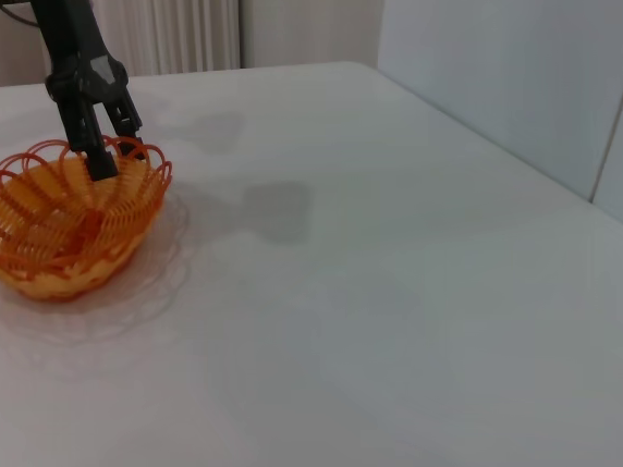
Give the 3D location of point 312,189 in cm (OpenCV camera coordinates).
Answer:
(0.0, -3.7, 56.3)

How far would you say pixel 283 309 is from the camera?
0.42 meters

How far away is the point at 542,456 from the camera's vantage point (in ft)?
1.05

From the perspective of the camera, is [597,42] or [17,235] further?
[597,42]

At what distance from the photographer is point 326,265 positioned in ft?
1.52

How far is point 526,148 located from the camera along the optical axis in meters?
0.63

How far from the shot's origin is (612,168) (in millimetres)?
538

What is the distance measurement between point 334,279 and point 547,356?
14.3 centimetres

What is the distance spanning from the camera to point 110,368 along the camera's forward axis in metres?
0.36

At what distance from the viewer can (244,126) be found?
2.238ft

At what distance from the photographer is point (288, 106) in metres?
0.74

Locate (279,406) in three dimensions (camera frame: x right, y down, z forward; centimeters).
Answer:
(-1.7, 9.0, 34.5)

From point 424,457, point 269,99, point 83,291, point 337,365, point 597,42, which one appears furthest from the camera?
point 269,99

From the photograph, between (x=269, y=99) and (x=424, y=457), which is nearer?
(x=424, y=457)

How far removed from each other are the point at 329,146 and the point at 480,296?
26.6cm

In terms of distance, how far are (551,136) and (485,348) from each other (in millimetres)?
284

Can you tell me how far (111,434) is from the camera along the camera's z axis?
1.065 ft

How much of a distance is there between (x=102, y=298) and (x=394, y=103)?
45.7 centimetres

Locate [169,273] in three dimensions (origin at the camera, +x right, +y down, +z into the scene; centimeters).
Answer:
(-9.5, 2.7, 44.6)

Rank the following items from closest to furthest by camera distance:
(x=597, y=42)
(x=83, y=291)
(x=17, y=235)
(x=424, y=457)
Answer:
(x=424, y=457)
(x=83, y=291)
(x=17, y=235)
(x=597, y=42)

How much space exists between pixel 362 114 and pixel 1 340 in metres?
0.46

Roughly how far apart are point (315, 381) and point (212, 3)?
134.7cm

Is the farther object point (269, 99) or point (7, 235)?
point (269, 99)
